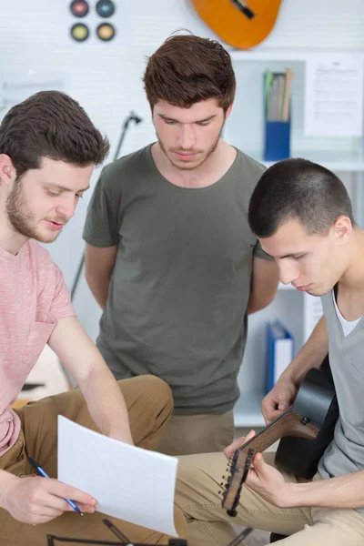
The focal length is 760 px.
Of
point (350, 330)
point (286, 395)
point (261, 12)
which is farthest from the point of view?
point (261, 12)

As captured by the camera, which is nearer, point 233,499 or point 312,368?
point 233,499

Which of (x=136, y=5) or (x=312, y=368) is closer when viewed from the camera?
(x=312, y=368)

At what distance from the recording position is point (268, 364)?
3510 millimetres

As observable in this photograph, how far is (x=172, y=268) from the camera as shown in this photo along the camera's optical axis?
2328mm

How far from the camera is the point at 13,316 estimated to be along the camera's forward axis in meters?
1.80

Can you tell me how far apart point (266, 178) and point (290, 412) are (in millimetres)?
623

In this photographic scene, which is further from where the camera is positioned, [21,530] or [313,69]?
[313,69]

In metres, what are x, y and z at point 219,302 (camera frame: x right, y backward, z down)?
(0.12, -2.37, 0.09)

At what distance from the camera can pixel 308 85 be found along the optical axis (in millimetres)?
3270

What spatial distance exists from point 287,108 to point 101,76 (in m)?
0.83

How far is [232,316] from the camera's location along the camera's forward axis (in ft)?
7.88

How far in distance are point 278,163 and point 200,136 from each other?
0.41 meters

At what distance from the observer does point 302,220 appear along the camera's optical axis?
1.66m

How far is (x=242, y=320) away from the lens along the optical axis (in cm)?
246

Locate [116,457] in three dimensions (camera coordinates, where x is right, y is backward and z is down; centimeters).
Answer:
(-11, -128, 31)

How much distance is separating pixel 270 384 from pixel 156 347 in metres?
1.21

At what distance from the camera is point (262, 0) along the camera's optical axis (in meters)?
3.22

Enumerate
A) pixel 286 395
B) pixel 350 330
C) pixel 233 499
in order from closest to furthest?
pixel 233 499 < pixel 350 330 < pixel 286 395

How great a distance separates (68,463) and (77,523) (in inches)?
10.1

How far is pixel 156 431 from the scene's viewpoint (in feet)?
6.78

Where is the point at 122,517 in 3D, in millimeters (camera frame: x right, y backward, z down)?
(-111, -1406, 453)

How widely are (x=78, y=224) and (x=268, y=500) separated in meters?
2.04
